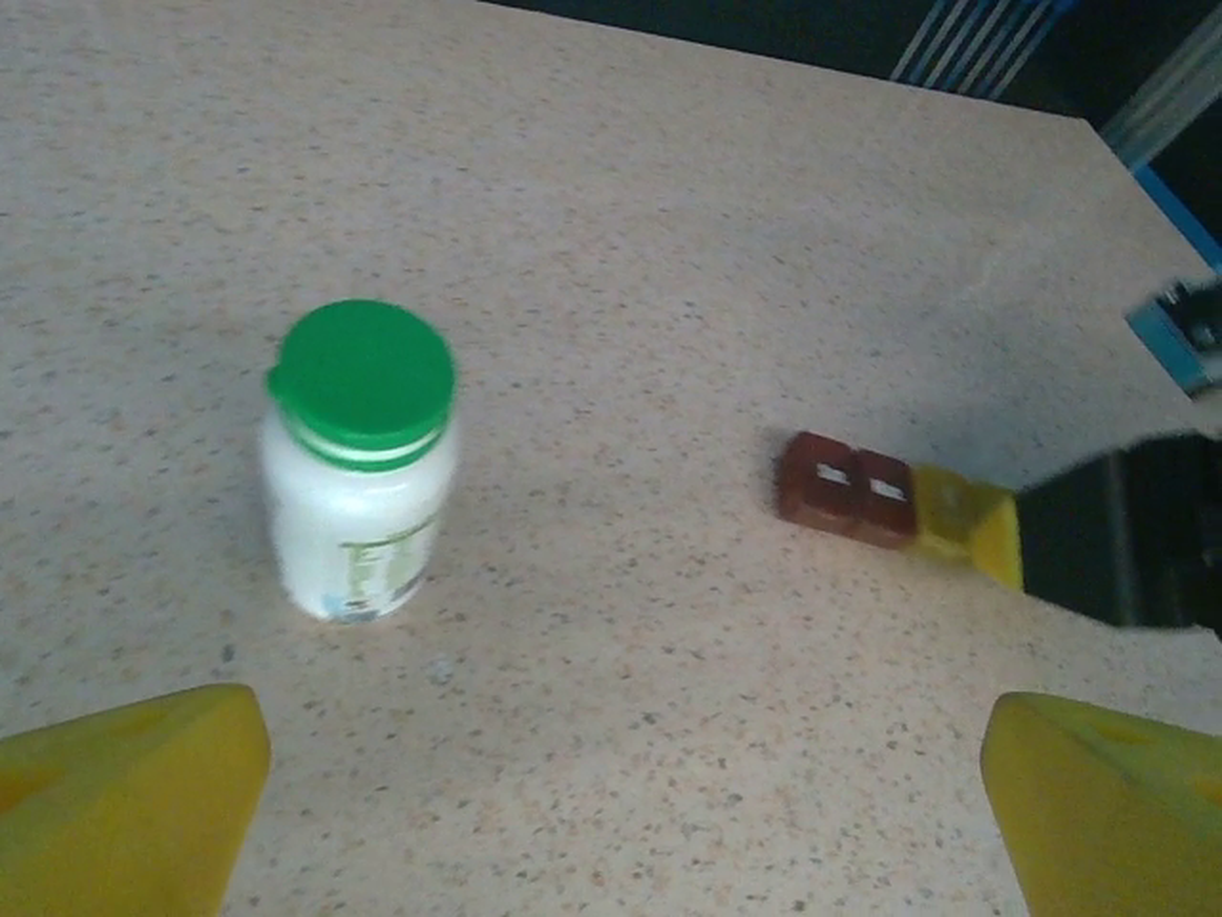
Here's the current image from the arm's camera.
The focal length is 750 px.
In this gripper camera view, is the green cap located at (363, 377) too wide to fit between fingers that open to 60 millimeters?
no
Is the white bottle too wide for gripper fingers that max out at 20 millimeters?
yes
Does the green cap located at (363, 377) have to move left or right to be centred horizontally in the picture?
right
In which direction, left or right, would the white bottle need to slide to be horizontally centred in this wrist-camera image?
right
